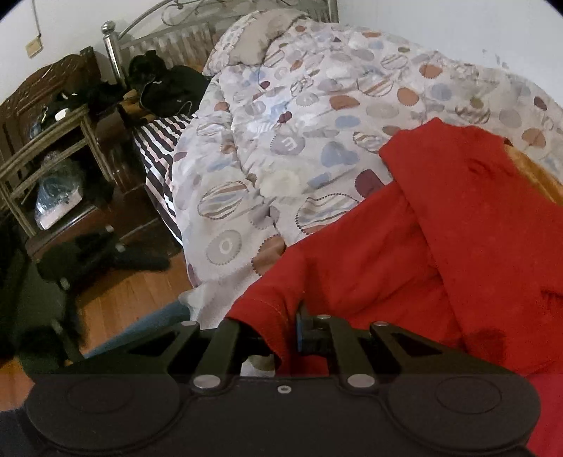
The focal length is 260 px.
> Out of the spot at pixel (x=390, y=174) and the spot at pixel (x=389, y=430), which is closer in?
spot at pixel (x=389, y=430)
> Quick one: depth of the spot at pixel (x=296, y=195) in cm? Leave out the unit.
32.6
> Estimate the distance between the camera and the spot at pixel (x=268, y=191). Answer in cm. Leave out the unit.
35.4
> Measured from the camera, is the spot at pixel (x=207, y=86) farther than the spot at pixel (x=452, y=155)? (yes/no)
Yes
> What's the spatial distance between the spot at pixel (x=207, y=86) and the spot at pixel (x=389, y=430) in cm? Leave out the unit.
103.4
